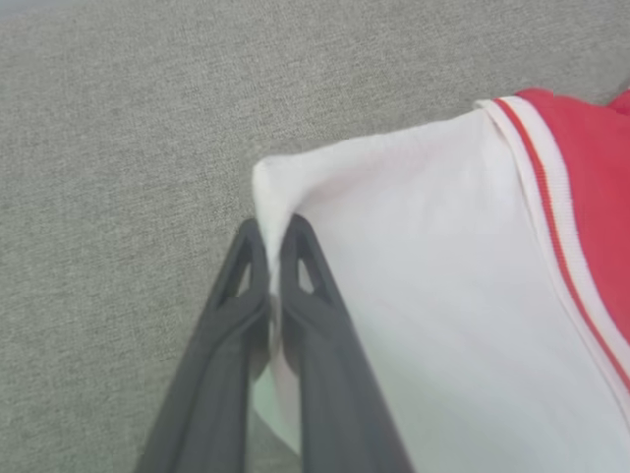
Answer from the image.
Find the depth of point (522, 333). (Unit: cm)
17
Camera distance of point (588, 266) (cm)?
18
Estimate how far from the lens point (79, 359) is. (Unit: cm)
17
Looking at this photo, what's the depth of point (604, 325) (cm)?
17
So how far away from us is point (458, 360) in this picture (cm)?
17
Determine whether point (355, 49) is located at a distance greater than 10 cm from the camera. (Y/N)
Y.
How far is point (458, 360) located from point (79, 359) (cm)?
13
